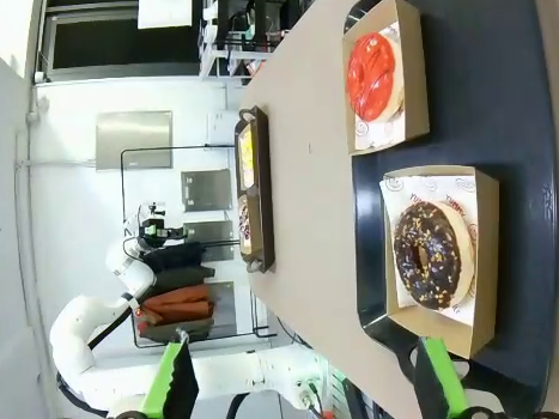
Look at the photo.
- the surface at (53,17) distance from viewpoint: 4.00 m
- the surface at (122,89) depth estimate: 4.15 m
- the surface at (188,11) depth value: 3.08 m
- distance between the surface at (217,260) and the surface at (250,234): 3.42 m
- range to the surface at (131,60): 4.24 m
